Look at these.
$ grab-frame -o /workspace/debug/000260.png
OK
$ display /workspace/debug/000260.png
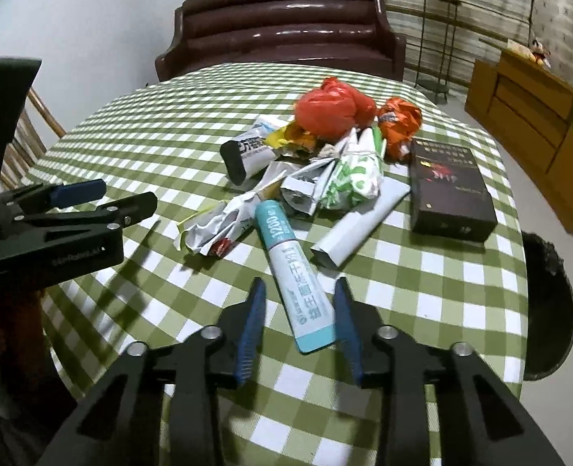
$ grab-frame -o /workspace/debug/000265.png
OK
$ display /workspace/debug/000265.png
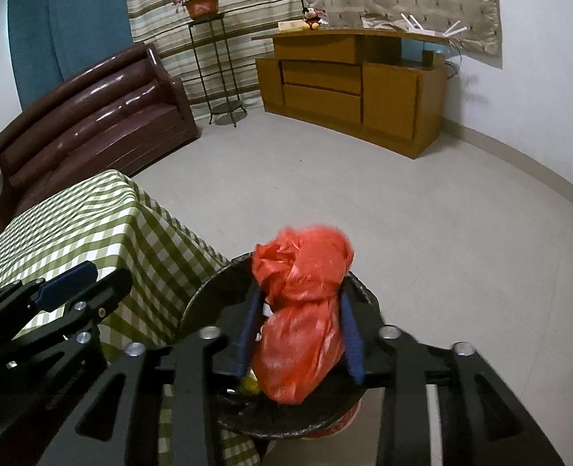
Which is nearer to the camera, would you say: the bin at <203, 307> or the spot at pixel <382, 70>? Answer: bin at <203, 307>
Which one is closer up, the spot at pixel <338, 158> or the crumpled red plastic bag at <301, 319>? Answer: crumpled red plastic bag at <301, 319>
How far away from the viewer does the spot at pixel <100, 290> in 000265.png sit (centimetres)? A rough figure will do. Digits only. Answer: 9
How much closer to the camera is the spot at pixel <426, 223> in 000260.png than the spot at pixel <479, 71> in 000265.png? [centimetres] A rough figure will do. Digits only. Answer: 77
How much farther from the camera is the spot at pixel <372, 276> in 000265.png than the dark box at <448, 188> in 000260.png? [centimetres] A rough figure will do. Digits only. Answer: 63
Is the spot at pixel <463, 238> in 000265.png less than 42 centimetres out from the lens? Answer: no
